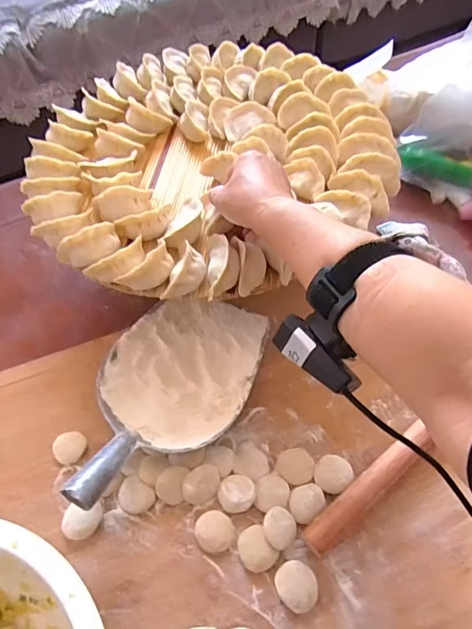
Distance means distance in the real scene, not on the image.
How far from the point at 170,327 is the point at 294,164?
23.1 centimetres

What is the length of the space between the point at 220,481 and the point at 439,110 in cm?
54.7

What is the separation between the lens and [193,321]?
1.741 feet

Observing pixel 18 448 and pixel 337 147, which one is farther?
pixel 337 147

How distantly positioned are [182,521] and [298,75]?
572 mm

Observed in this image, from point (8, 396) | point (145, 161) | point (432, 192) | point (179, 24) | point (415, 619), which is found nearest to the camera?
point (415, 619)

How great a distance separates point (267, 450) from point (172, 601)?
0.156m

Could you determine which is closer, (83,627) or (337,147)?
(83,627)

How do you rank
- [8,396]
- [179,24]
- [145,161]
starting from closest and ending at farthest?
1. [8,396]
2. [145,161]
3. [179,24]

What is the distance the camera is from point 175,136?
588mm

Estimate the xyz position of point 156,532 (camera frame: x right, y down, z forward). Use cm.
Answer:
(-7.4, 20.3, 42.0)

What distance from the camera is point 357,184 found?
48.9 centimetres

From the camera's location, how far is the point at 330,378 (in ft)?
1.053

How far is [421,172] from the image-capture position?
67.6 cm

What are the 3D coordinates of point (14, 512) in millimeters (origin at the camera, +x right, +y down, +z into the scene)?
(-216, 193, 441)

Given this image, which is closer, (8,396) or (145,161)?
(8,396)

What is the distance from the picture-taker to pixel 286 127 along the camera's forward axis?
0.568 metres

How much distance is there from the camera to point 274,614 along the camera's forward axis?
38.2cm

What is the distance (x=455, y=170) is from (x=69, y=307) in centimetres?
57.1

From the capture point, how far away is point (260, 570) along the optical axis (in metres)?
0.395

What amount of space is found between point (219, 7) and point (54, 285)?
1081 mm

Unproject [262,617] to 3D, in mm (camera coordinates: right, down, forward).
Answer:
(22, 256, 381)

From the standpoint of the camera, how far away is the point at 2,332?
1.875ft
